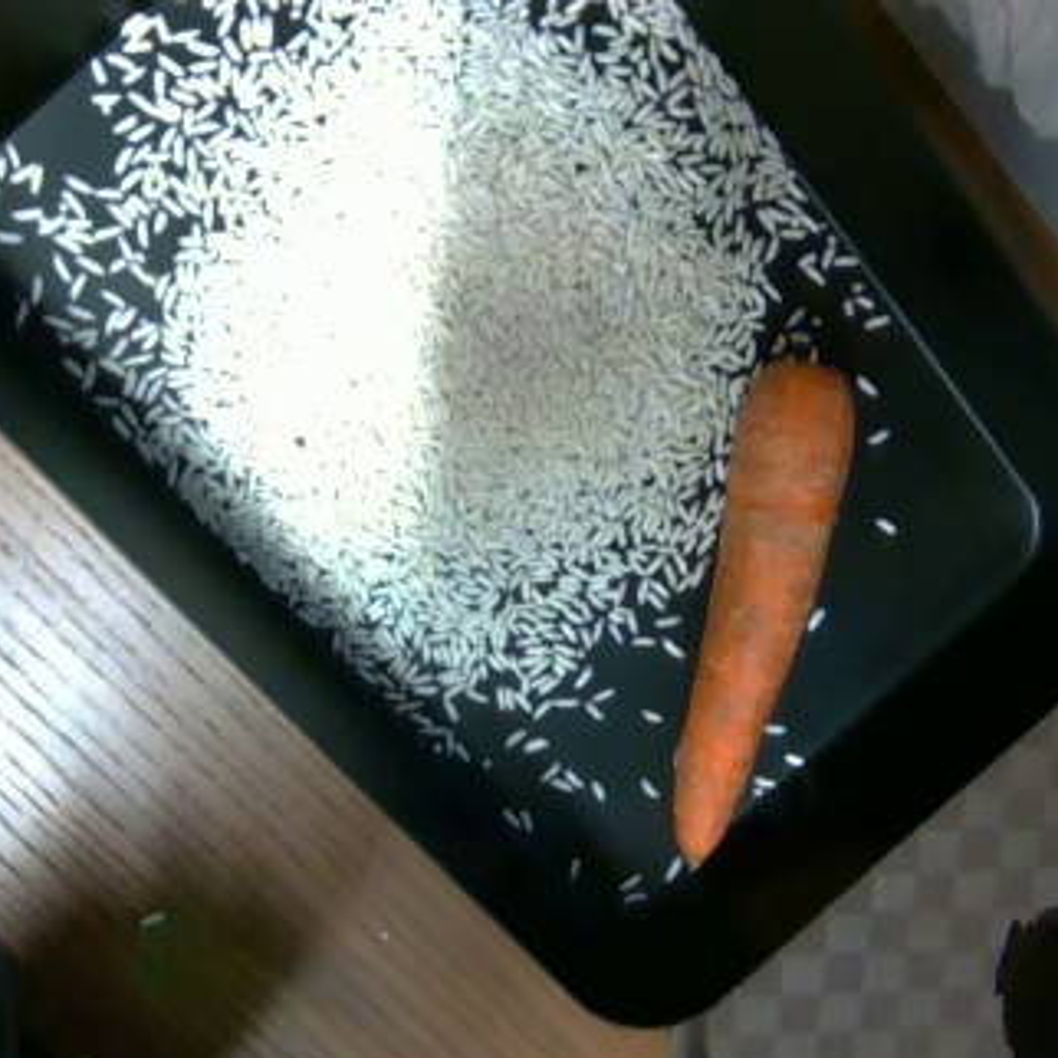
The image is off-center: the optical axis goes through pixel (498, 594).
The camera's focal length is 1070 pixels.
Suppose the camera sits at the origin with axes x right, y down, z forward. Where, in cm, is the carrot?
(6.9, -3.5, 24.9)

